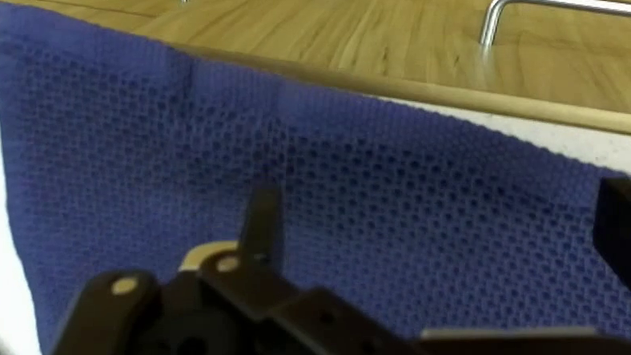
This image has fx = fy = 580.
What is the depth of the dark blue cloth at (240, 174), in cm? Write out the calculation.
Real size ≈ 22.8 cm
Endpoints: (7, 178), (607, 170)
Size in pixels = √((607 - 7)² + (178 - 170)²) = 600 px
Distance from the camera = focal length × real size / size in pixels = 580 × 22.8 / 600 = 22.0 cm
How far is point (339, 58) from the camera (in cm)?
26.1
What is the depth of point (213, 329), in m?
0.11
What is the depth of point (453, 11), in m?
0.36
